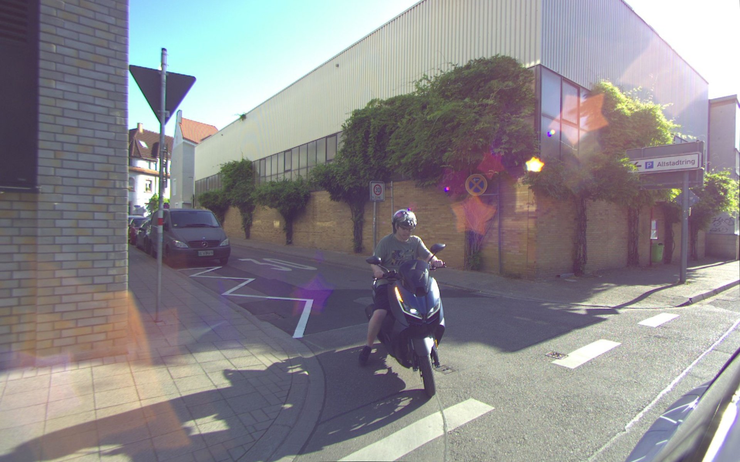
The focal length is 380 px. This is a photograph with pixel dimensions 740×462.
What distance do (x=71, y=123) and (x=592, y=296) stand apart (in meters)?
9.39

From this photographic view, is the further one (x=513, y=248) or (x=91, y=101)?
(x=513, y=248)

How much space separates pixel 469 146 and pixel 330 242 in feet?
32.8

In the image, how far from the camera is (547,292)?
343 inches

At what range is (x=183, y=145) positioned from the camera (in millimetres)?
43585

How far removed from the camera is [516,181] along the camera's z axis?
955 cm

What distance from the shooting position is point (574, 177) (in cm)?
1012

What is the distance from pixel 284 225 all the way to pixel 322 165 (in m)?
6.54

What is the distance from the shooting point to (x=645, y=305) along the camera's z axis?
7.66 m

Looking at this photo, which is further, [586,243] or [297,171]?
[297,171]

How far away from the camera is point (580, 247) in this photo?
438 inches

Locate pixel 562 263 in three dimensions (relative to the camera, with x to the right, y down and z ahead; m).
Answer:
(5.48, 0.99, 10.65)

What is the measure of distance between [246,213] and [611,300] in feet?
73.7

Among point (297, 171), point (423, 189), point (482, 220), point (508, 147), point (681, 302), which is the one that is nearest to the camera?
point (681, 302)

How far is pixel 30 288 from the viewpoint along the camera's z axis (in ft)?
12.1

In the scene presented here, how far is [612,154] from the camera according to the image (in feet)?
34.5

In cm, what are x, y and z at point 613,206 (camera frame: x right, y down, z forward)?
(816, -63, 1259)

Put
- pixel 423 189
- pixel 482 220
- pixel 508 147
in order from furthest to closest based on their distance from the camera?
pixel 423 189 → pixel 482 220 → pixel 508 147

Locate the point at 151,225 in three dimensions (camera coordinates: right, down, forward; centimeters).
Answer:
(-804, -3, 1442)

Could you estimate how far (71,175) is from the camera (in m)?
3.80

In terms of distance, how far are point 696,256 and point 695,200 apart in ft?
20.1

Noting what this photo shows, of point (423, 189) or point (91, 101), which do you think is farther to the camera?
point (423, 189)

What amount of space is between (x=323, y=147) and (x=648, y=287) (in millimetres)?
13854
